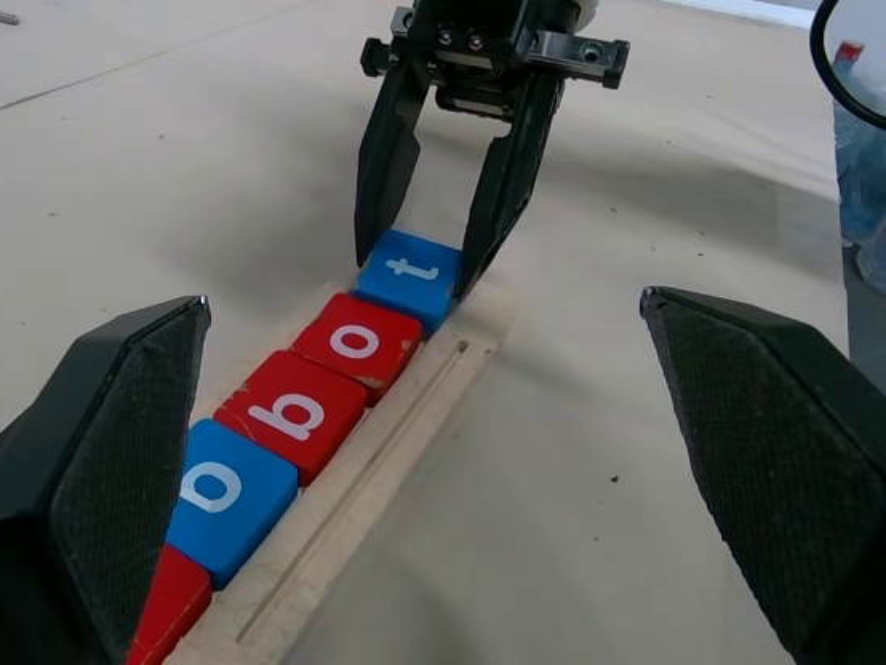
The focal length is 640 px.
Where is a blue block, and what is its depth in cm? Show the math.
Pixel: (237, 489)
Endpoints: (191, 556), (254, 443)
Span in the image = √((254 − 191)² + (556 − 443)²) = 129 px
Real span ≈ 3.0 cm
Distance = focal length × real span / span in the image = 640 × 3.0 / 129 = 14.9 cm
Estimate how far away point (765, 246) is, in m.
0.277
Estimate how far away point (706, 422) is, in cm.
8.3
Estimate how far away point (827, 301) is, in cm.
24.8
